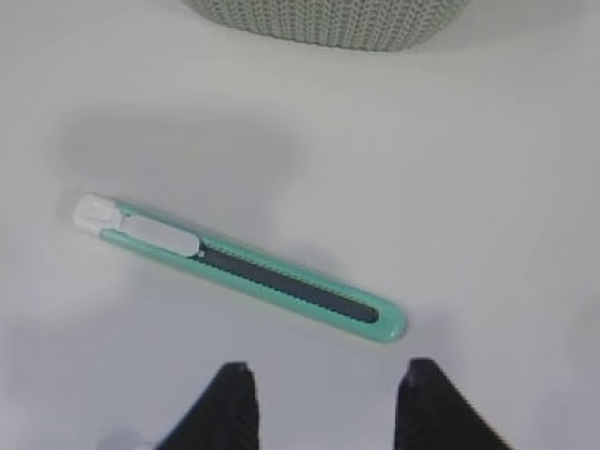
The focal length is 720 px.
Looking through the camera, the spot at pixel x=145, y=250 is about 268 millimeters away.
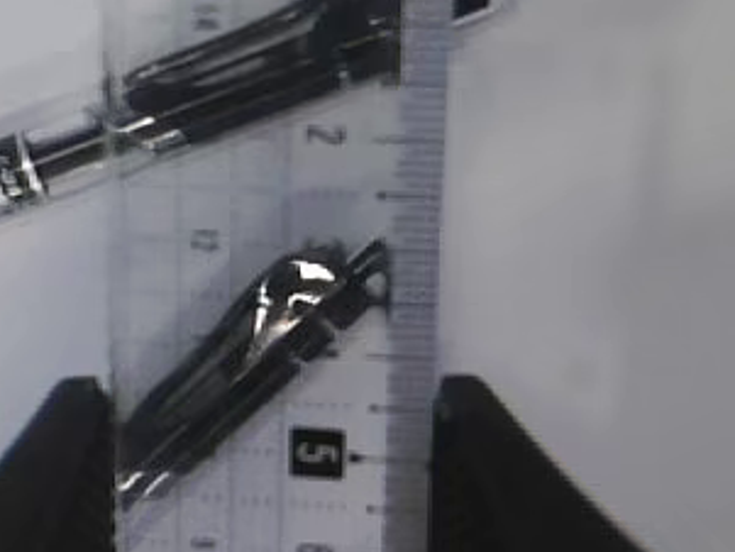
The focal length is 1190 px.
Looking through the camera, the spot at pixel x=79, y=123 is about 181 millimeters away.
